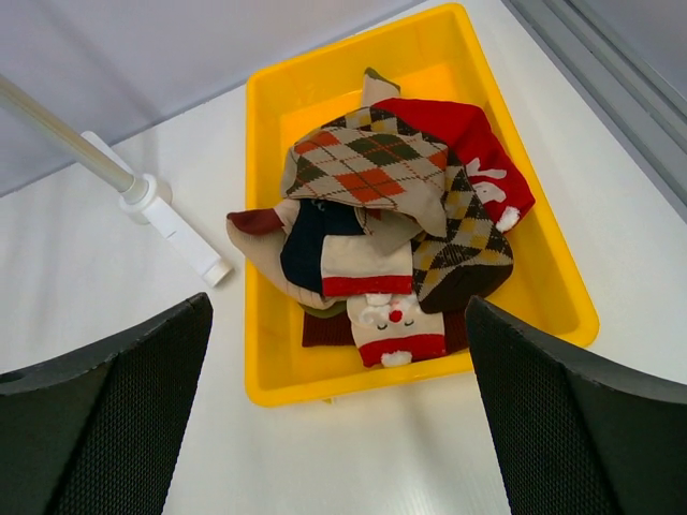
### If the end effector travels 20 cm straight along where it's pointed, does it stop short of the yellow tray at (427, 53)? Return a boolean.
True

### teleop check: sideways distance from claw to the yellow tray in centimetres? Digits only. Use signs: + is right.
+9.3

